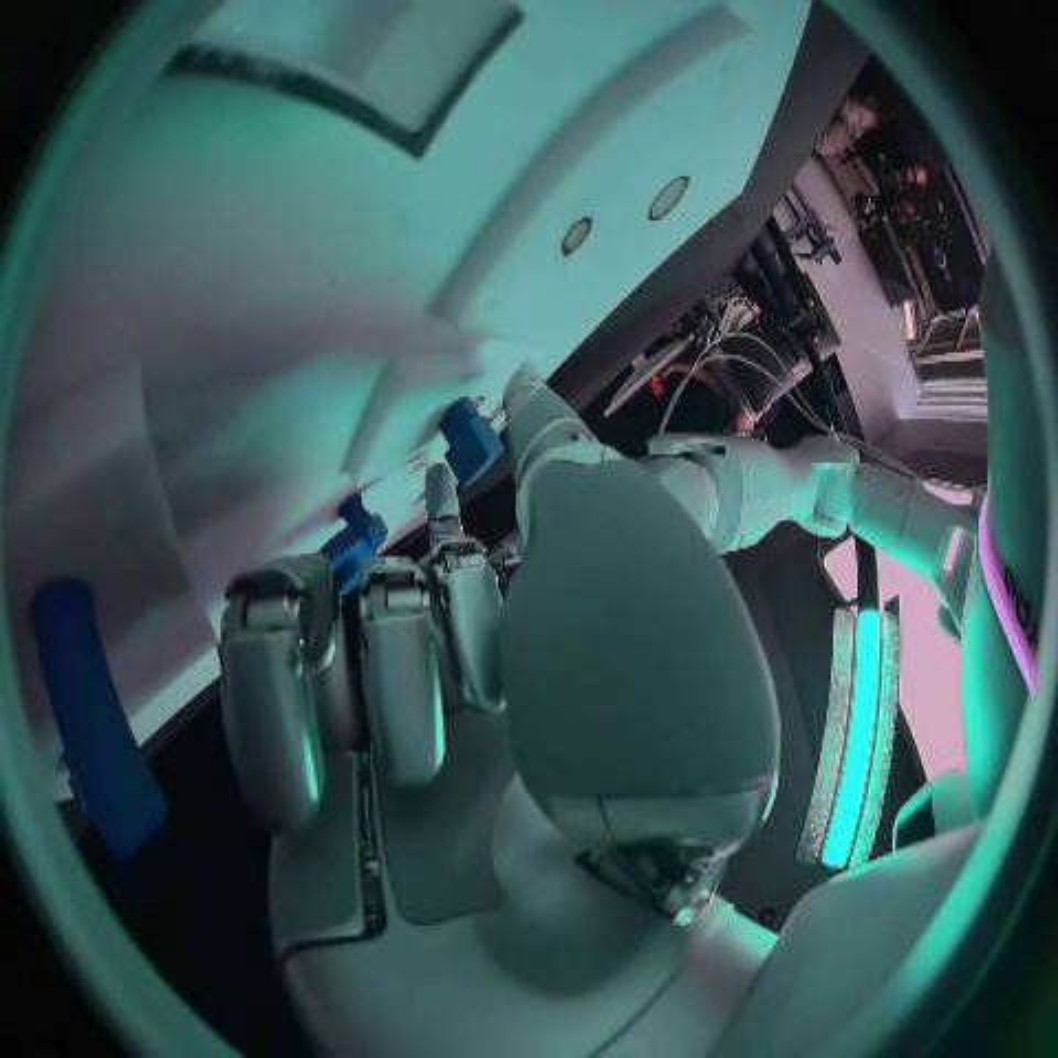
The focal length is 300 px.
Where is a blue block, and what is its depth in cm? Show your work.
Location: (472, 439)
Edge pixels: (447, 413), (485, 470)
Span in pixels = √((485 − 447)² + (470 − 413)²) = 69 px
True span ≈ 2.9 cm
Depth = focal length × true span ÷ span in pixels = 300 × 2.9 ÷ 69 = 12.6 cm
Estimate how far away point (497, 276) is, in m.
0.074
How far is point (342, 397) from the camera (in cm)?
7.6
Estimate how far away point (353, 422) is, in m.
0.090
